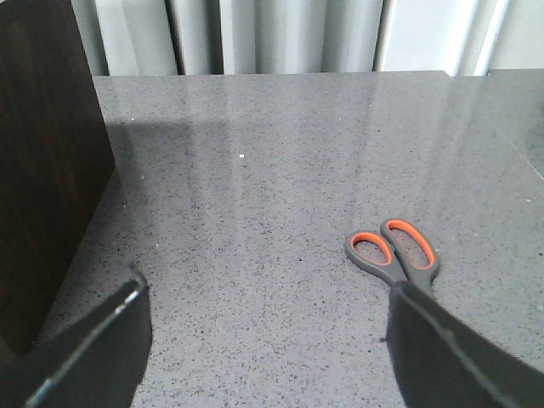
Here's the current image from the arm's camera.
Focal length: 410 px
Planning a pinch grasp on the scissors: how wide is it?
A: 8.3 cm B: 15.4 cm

A: 8.3 cm

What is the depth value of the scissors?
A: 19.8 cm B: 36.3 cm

B: 36.3 cm

